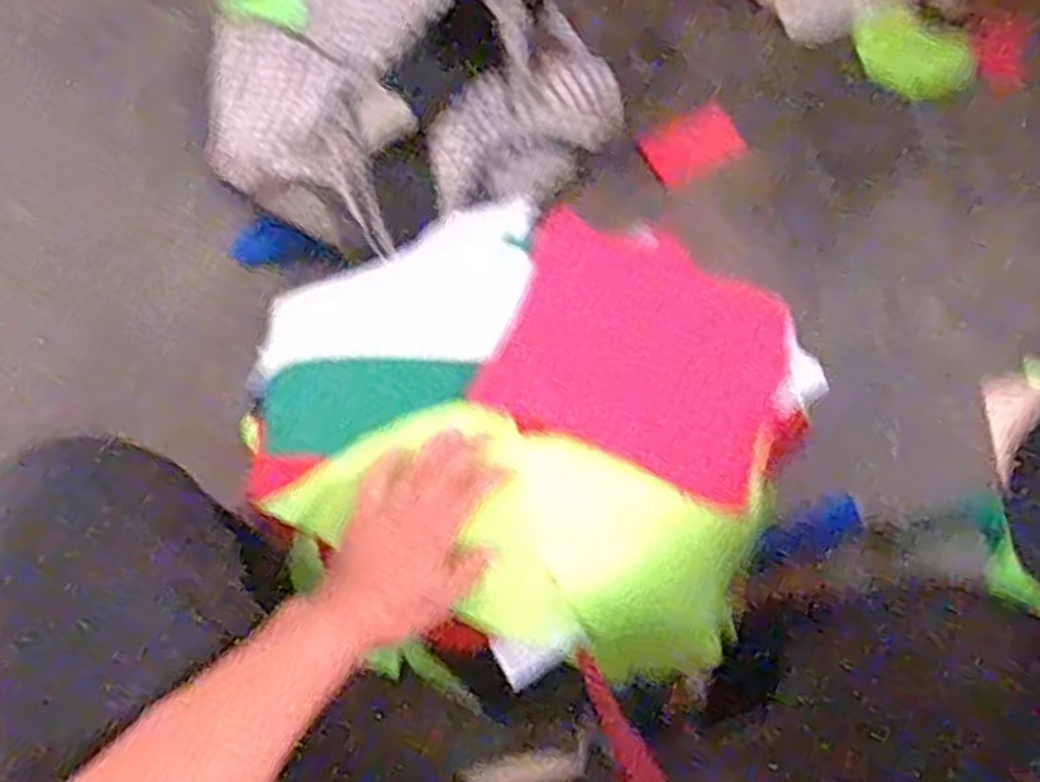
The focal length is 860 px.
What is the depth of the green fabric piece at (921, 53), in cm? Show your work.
Edge pixels: (851, 29), (972, 78)
True size ≈ 18.4 cm
Size in pixels = √((972 - 851)² + (78 - 29)²) = 131 px
Depth = focal length × true size / size in pixels = 860 × 18.4 / 131 = 120.8 cm
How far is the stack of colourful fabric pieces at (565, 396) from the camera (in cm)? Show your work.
Edge pixels: (251, 392), (827, 392)
True size ≈ 43.4 cm
Size in pixels = 827 - 251 = 576 px
Depth = focal length × true size / size in pixels = 860 × 43.4 / 576 = 64.8 cm
